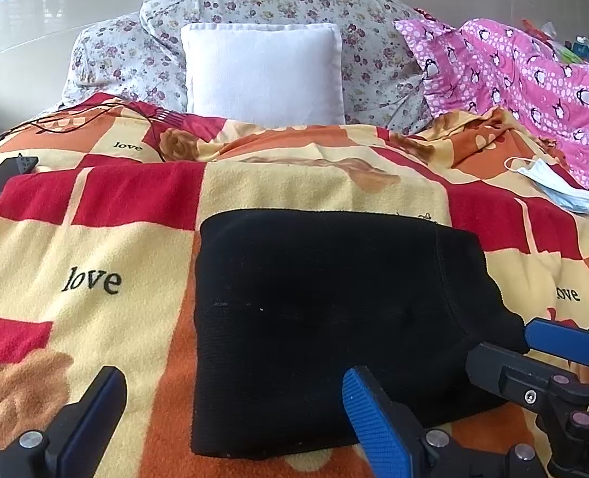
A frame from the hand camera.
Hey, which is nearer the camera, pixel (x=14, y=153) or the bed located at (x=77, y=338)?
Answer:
bed located at (x=77, y=338)
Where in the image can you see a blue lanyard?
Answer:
No blue lanyard visible
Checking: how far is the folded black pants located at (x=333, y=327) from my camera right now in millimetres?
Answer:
171
